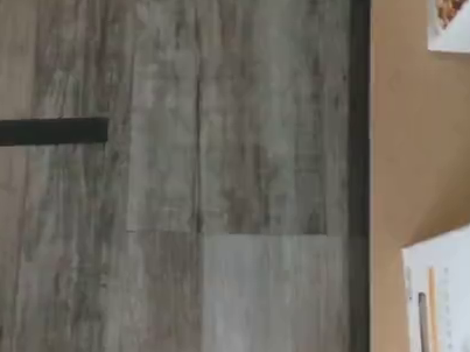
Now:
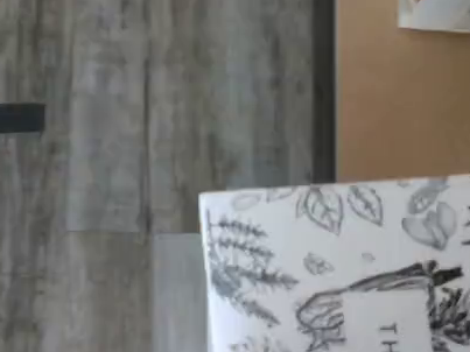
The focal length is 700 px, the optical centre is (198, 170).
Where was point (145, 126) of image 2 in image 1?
[196, 137]
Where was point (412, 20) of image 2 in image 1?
[440, 44]
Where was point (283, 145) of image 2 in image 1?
[323, 155]
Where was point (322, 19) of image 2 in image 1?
[359, 39]
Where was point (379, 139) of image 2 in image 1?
[409, 150]
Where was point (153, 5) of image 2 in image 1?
[204, 28]
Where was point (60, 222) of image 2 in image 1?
[121, 223]
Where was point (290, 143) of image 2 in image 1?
[329, 154]
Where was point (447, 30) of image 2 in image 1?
out of view
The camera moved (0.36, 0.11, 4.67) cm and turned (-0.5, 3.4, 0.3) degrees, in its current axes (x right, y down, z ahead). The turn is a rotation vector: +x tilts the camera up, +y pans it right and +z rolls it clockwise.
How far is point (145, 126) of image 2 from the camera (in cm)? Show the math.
In image 1: (196, 137)
Lens distortion: small
Corrected for the turn = (196, 137) rotated by (0.5, -3.4, -0.3) degrees = (154, 131)
Disparity in x = 154 − 145 = 9 px, too small to triangulate
Depth ≈ 43.7 cm
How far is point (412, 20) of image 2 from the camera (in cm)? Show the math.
In image 1: (440, 44)
Lens distortion: small
Corrected for the turn = (440, 44) rotated by (0.5, -3.4, -0.3) degrees = (394, 39)
Disparity in y = 39 − 20 = 19 px
Pixels from centre = 39 − 170 = -131 px
Depth = (focal length × move down − pixels from centre × move ahead) ÷ disparity = (700 × 0.11 − (-131) × 4.67) ÷ 19 = (77 − (-611.77)) ÷ 19 = 688.77 ÷ 19 = 36.3 cm
